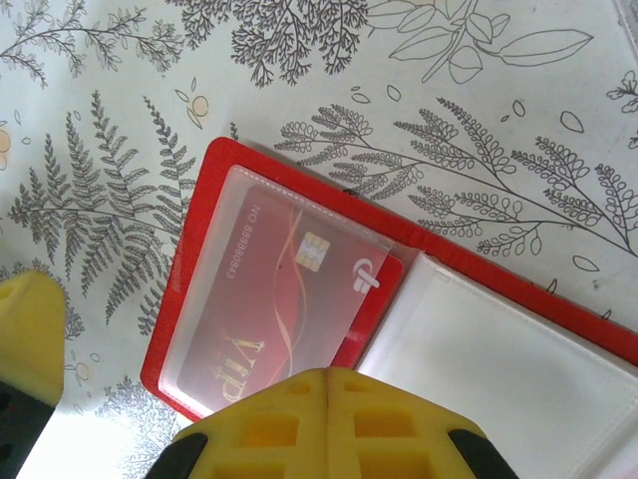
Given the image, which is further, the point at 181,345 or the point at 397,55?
the point at 181,345

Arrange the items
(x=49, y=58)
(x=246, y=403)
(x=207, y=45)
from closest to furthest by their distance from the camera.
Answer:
(x=246, y=403) < (x=207, y=45) < (x=49, y=58)

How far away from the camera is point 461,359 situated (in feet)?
0.382

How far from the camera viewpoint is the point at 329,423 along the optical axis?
66 mm

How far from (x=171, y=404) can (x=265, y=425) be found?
100 mm

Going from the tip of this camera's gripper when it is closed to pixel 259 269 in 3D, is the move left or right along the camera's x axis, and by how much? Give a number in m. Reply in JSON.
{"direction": "left", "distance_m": 0.022}

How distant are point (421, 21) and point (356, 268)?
74 millimetres

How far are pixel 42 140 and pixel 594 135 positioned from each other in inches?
8.60

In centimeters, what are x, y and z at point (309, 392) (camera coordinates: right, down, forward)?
(-0.2, 3.1, 7.7)

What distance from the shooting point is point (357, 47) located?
0.387 ft

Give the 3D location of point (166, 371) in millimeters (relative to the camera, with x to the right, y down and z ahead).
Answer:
(-60, 51, 149)

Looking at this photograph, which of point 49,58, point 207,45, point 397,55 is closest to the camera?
point 397,55

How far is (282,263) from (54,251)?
133 mm

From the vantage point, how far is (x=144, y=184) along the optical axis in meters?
0.159

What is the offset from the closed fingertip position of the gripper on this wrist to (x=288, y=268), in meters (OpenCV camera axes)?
(-0.012, -0.026, 0.032)

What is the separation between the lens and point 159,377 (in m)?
0.151

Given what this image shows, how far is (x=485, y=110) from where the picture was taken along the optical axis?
0.106 meters

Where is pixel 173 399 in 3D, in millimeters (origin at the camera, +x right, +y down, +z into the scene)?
(-57, 62, 150)

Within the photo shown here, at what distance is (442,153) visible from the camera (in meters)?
0.112

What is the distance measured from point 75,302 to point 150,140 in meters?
0.092

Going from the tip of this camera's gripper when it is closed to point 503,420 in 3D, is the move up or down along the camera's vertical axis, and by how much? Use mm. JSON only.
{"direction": "down", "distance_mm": 18}

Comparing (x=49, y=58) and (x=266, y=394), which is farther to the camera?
(x=49, y=58)

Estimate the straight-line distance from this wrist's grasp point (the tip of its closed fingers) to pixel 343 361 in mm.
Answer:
33

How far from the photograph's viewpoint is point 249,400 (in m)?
0.074

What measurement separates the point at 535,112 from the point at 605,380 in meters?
0.074

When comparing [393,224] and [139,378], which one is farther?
[139,378]

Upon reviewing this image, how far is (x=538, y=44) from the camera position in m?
0.100
